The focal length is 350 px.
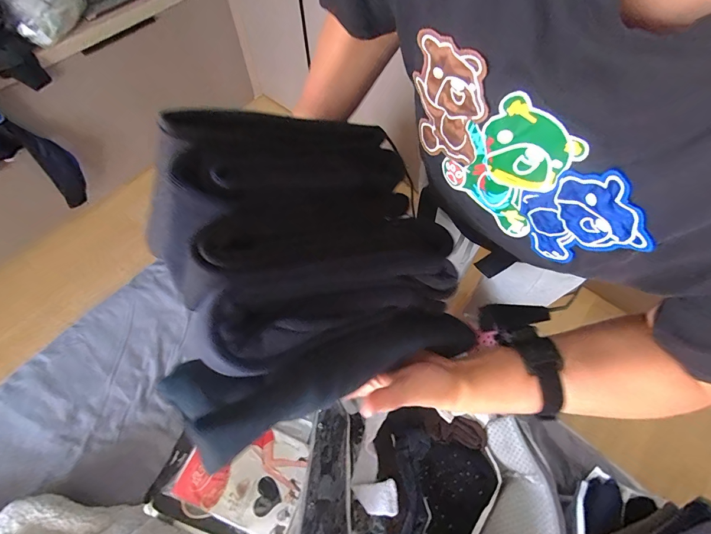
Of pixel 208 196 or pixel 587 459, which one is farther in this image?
pixel 587 459

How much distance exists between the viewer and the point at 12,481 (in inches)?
29.16

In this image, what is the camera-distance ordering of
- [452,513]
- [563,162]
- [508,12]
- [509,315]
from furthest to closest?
[452,513] > [509,315] > [563,162] > [508,12]

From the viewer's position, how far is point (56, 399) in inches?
31.35

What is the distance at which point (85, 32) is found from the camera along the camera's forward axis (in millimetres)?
1347

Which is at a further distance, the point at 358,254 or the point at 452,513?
the point at 452,513

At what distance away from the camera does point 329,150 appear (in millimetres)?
365

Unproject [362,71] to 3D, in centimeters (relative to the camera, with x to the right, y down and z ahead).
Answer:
(1.0, -25.8, 46.0)

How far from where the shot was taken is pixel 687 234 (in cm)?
20.4

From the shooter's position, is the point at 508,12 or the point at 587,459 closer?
the point at 508,12

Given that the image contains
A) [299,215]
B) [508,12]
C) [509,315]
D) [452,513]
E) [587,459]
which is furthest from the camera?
[587,459]

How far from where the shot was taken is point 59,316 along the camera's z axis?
1490 millimetres

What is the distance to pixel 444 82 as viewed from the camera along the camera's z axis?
10.46 inches

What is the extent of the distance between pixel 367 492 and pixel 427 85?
646 mm

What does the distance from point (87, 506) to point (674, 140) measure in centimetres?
95.0

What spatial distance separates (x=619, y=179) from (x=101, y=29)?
6.186ft

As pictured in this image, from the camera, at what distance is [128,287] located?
0.927 m

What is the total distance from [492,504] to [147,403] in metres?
0.741

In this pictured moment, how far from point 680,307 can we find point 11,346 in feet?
6.557

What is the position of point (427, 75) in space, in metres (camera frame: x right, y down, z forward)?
(0.058, -0.152, 0.277)

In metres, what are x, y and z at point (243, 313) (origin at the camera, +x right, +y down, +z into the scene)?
(-0.083, 0.035, 0.257)

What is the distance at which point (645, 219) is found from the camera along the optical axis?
214mm

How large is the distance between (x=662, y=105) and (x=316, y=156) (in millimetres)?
263
